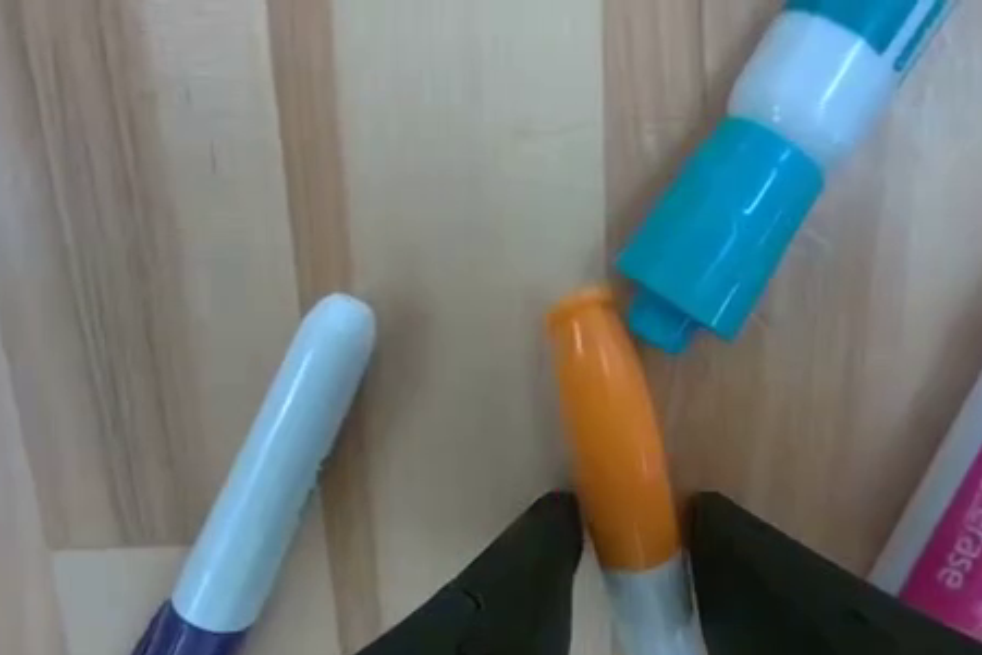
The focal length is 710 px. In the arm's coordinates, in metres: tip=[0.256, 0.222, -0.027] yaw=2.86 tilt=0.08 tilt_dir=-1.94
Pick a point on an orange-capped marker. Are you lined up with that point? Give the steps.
Orange-capped marker: at (612, 471)
Where the gripper would land: (630, 515)
Error right in the picture ≈ -0.004 m
Error up in the picture ≈ 0.015 m
Picture right, in the arm's axes = (cos(yaw), sin(yaw)) = (cos(2.86), sin(2.86)) = (-0.961, 0.278)
Picture up, in the arm's axes = (-sin(yaw), cos(yaw)) = (-0.278, -0.961)
Move = error right × picture right + error up × picture up = -0.004 × (-0.961, 0.278) + 0.015 × (-0.278, -0.961) = (0.000, -0.016) m
Target = tip + move = (0.256, 0.222) + (0.000, -0.016) = (0.256, 0.206) m
Length of the move = √(0.000² + (-0.016)²) = 0.016 m
Lined up (within 0.02 m)? 0.016 < 0.02, so yes
